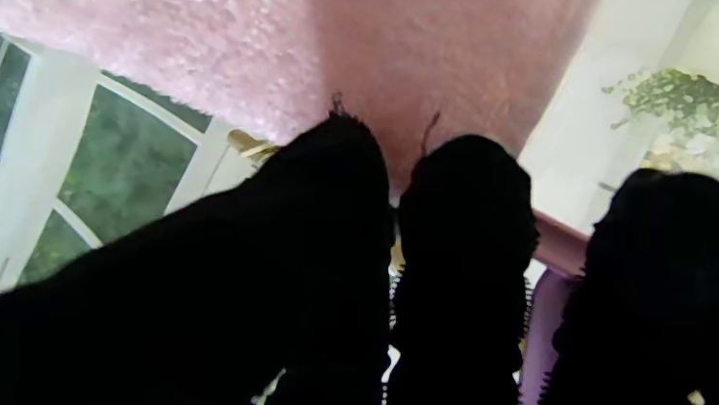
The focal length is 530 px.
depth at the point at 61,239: 70.3 centimeters
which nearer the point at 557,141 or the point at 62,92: the point at 557,141
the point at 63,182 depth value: 70.9 centimeters
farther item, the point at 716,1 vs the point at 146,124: the point at 146,124
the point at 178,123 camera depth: 61.4 centimeters
